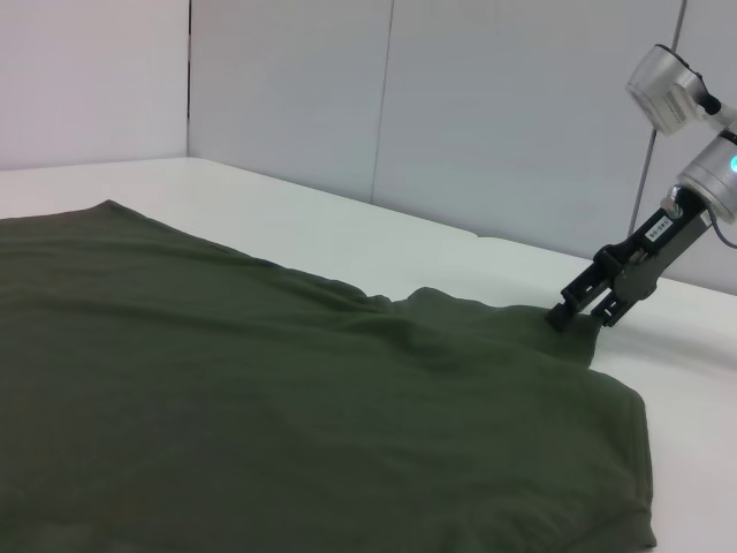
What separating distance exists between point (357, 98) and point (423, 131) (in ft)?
0.38

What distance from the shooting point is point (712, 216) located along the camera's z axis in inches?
22.71

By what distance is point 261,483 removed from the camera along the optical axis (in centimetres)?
37.8

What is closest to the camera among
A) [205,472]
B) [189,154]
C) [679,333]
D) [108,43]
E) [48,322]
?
[205,472]

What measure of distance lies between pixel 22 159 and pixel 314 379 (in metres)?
0.69

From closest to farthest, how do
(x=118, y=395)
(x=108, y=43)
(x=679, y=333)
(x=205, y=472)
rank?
(x=205, y=472) < (x=118, y=395) < (x=679, y=333) < (x=108, y=43)

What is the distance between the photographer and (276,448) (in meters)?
0.41

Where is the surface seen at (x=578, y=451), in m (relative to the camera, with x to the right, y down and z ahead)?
(0.136, 0.106, 0.443)

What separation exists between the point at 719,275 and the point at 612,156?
18.7cm

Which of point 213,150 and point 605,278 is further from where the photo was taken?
point 213,150

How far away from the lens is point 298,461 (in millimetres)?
401

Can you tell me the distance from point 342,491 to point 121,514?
0.368ft

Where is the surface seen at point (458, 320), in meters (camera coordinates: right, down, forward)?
(0.089, 0.036, 0.634)

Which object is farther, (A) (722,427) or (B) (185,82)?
(B) (185,82)

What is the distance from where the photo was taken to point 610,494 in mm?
404

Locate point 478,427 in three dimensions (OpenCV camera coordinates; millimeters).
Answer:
(76, 95, 456)

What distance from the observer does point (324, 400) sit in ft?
1.55

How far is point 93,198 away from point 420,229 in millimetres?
425

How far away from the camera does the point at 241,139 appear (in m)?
1.16

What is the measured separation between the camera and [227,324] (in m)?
0.57

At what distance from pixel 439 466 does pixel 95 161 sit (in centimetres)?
85.6

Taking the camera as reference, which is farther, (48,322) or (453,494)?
(48,322)

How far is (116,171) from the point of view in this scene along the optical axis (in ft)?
3.45
